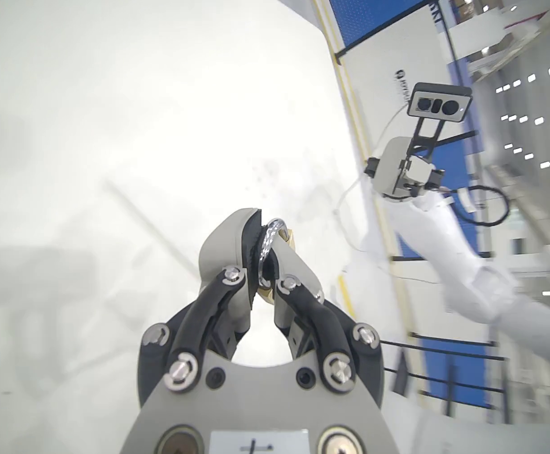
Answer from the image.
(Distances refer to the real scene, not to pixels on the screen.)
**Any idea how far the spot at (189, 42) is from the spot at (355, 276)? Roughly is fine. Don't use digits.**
ninety-five inches

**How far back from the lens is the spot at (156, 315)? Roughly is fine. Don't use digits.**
eight inches

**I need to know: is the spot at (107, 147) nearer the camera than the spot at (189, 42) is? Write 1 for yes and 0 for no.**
1

